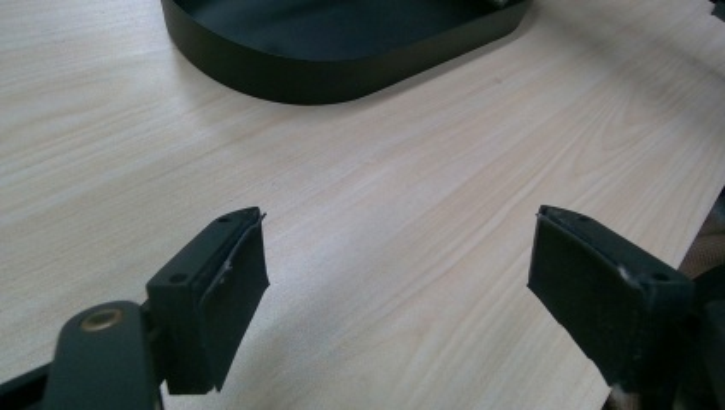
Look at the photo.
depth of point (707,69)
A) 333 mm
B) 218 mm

A

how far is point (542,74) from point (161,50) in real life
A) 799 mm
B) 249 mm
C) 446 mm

B

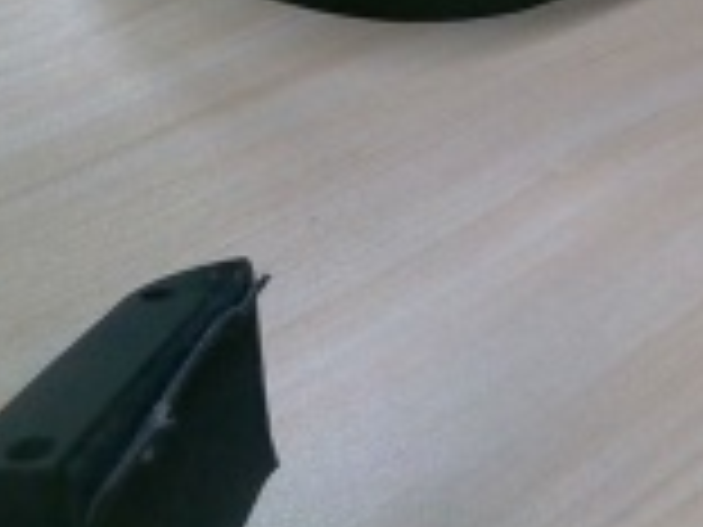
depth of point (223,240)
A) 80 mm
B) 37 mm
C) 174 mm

C

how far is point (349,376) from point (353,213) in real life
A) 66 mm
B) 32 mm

B

